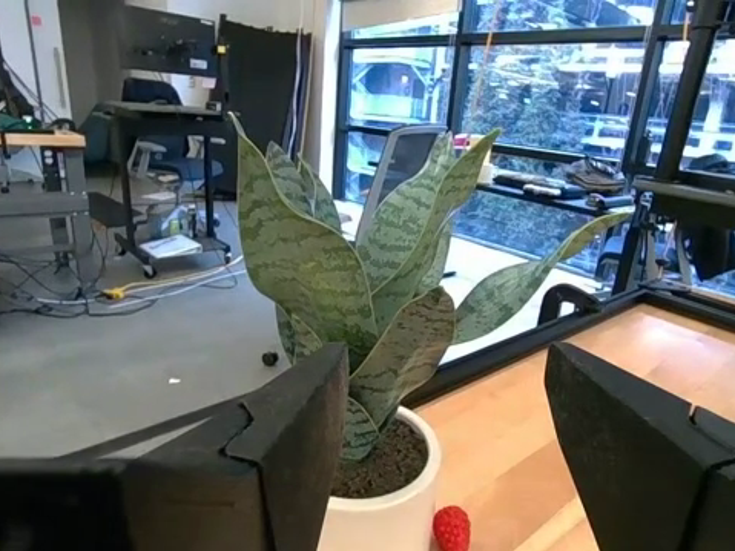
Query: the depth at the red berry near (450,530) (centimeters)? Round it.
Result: I'd estimate 30 cm.
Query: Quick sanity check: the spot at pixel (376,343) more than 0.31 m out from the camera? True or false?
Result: false
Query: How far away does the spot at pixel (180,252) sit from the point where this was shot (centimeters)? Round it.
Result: It's roughly 324 cm from the lens.
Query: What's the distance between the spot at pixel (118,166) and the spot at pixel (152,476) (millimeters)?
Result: Roughly 3621 mm in a straight line.
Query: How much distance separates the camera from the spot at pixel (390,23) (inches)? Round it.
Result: I'd estimate 170 in.
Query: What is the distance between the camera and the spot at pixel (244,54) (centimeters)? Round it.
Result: It's about 364 cm away.
